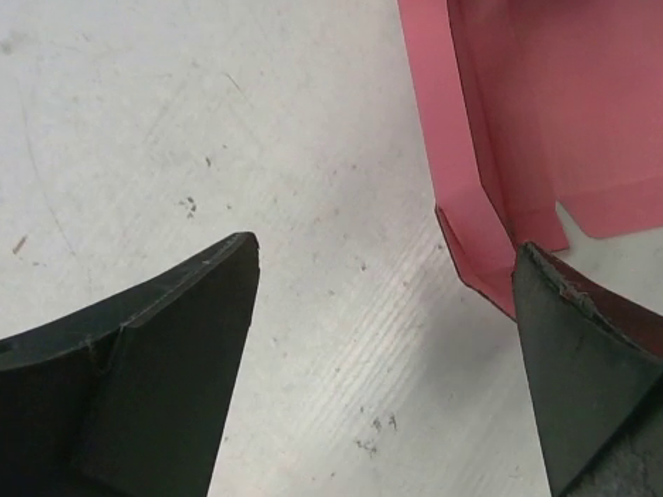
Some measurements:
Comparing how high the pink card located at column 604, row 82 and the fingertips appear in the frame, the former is higher.
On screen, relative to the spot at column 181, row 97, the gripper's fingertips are lower.
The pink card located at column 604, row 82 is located 16cm from the end effector's fingertips.
